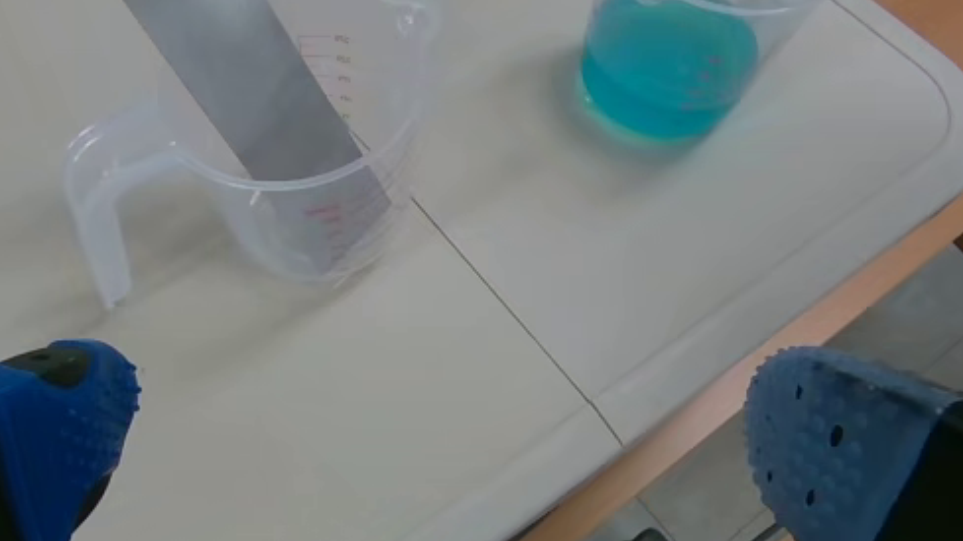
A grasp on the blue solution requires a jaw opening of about 7.0 cm.
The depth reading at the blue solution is 31.5 cm.
